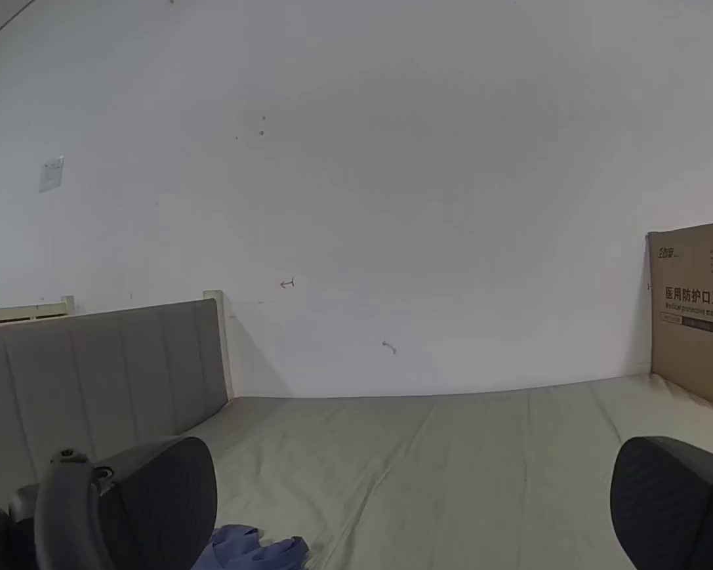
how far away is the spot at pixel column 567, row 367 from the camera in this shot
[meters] 1.075 m.
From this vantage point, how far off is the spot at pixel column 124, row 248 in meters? 1.380 m.
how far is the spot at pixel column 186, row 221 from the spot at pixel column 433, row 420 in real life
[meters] 1.098 m.
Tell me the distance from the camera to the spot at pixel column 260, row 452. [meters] 0.816 m.
